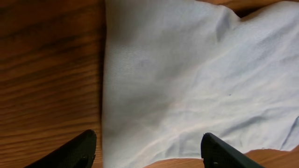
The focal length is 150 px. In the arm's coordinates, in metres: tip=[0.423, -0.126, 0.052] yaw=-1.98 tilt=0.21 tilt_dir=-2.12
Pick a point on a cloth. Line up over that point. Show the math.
Cloth: at (186, 84)
Going straight down, the gripper lands at: (137, 94)
Error right in the image ≈ 0.044 m
Error up in the image ≈ 0.012 m
Image right, in the arm's axes = (cos(yaw), sin(yaw)) = (cos(-1.98), sin(-1.98)) = (-0.398, -0.917)
Image up, in the arm's axes = (-sin(yaw), cos(yaw)) = (0.917, -0.398)
Move = error right × image right + error up × image up = 0.044 × (-0.398, -0.917) + 0.012 × (0.917, -0.398) = (-0.007, -0.045) m
New position = tip + move = (0.423, -0.126) + (-0.007, -0.045) = (0.416, -0.171) m
Length of the move = √((-0.007)² + (-0.045)²) = 0.046 m
Lined up already (within 0.02 m)? 0.046 ≥ 0.02, so no
